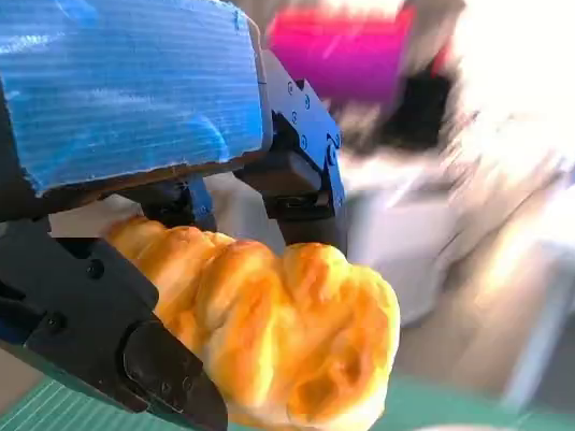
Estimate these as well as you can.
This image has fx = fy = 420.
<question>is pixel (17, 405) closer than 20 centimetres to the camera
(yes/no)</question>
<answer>no</answer>
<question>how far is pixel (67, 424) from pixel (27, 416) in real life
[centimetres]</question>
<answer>3.1 centimetres</answer>
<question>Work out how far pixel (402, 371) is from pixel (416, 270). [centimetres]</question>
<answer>33.4 centimetres</answer>
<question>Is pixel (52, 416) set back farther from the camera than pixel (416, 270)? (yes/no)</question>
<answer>no</answer>
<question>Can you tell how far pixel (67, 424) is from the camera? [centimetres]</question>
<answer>30.1 centimetres</answer>
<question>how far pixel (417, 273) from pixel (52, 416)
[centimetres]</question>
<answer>129.8 centimetres</answer>
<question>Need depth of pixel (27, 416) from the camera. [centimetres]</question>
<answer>29.9 centimetres</answer>
